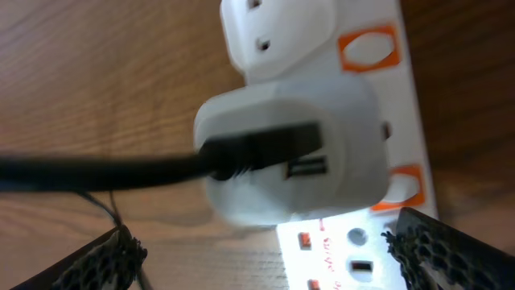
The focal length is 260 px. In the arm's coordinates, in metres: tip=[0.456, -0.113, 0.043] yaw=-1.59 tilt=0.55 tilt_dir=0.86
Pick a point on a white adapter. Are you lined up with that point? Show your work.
White adapter: at (276, 29)
Where the gripper would land: (298, 199)
Error right in the picture ≈ -0.002 m
Error up in the picture ≈ 0.081 m
Picture right, in the arm's axes = (cos(yaw), sin(yaw)) = (cos(-1.59), sin(-1.59)) = (-0.019, -1.000)
Picture up, in the arm's axes = (-sin(yaw), cos(yaw)) = (1.000, -0.019)
Move = error right · picture right + error up · picture up = -0.002 · (-0.019, -1.000) + 0.081 · (1.000, -0.019) = (0.081, 0.000) m
Goal = tip + move = (0.456, -0.113) + (0.081, 0.000) = (0.537, -0.113) m
Distance to move = √(0.081² + 0.000²) = 0.081 m
Lined up (within 0.02 m)? 0.081 ≥ 0.02, so no
